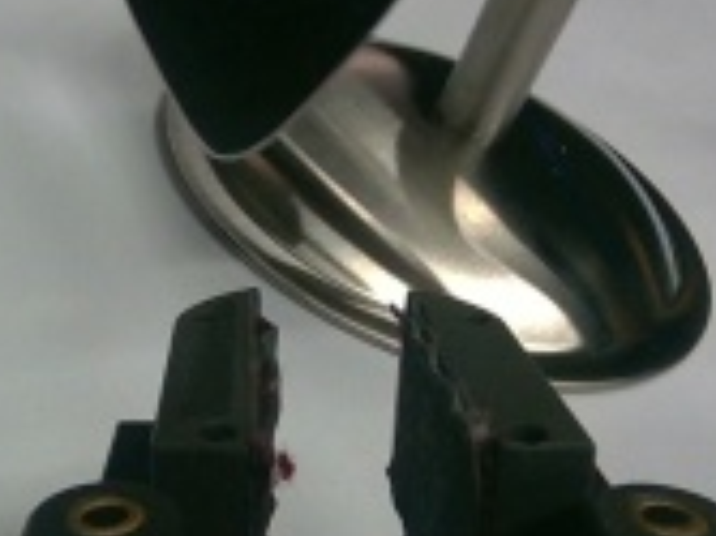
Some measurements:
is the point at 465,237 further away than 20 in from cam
no
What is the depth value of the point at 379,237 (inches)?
8.4 in
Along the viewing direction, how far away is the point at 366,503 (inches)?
6.4 in
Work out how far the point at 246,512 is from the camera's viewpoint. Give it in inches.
3.0 in
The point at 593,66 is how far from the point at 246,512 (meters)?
0.316 m
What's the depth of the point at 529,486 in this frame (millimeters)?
74 mm
